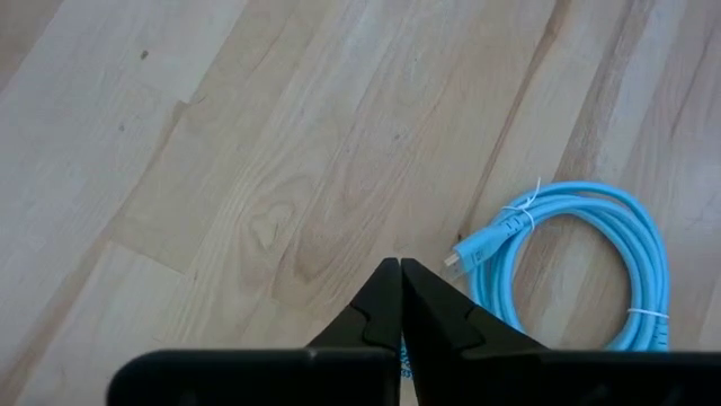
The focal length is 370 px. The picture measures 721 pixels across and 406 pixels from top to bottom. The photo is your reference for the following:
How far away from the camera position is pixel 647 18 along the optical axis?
272 mm

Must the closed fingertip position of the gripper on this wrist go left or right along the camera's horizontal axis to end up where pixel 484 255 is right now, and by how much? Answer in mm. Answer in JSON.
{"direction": "right", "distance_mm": 60}

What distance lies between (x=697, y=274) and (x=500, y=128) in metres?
0.175

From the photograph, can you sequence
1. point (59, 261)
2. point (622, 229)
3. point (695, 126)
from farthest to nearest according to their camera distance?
point (695, 126) > point (622, 229) > point (59, 261)

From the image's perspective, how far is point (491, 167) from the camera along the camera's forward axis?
24.3 centimetres

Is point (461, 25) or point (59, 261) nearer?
point (59, 261)

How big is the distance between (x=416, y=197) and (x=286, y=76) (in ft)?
0.372

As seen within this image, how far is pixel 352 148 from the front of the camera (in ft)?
0.763

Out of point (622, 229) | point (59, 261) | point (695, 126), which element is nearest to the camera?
point (59, 261)

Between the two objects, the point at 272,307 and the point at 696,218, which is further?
the point at 696,218

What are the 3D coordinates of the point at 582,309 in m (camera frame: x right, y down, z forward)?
(0.146, 0.069, 0.241)

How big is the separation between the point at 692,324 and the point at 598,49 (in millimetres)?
205

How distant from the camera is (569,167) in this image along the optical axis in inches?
9.87

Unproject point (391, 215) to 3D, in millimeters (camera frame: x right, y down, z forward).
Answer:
(18, 6, 231)

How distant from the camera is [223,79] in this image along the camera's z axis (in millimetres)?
226

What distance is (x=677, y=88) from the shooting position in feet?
0.881

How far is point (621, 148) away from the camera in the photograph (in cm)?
25.7

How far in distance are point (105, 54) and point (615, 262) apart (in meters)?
0.355

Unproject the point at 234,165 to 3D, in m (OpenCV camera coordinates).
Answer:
(-0.078, -0.025, 0.222)

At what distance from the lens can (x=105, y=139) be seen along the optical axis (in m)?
0.214

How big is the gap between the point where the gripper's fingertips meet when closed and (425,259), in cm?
12.6

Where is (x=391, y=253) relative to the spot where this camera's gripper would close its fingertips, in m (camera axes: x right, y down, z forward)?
(0.007, 0.010, 0.120)

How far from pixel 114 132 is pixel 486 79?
23.9cm

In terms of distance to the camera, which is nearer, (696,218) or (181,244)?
(181,244)

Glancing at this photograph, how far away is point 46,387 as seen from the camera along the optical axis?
7.79 inches

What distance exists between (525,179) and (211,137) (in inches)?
8.08

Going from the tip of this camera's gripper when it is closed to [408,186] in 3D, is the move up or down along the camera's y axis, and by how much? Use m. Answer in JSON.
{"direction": "up", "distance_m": 0.032}
